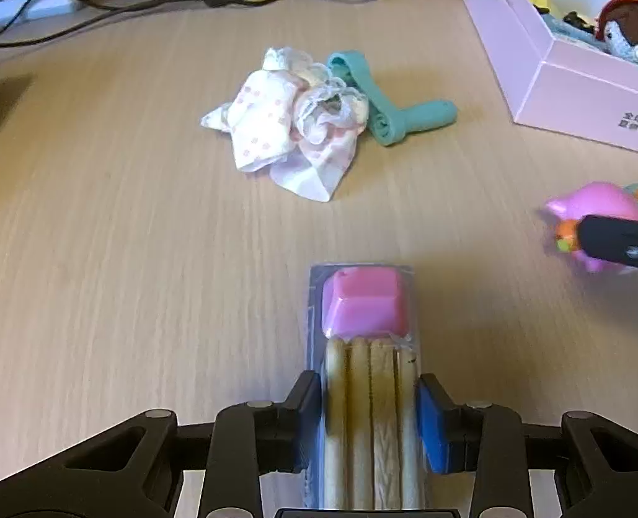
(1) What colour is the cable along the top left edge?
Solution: Black
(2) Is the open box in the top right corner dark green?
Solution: No, it's pale pink.
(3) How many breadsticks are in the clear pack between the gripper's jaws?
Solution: Four
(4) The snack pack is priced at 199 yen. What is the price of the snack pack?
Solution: The snack pack costs 199 yen.
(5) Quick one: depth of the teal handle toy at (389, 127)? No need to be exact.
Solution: About 24 cm.
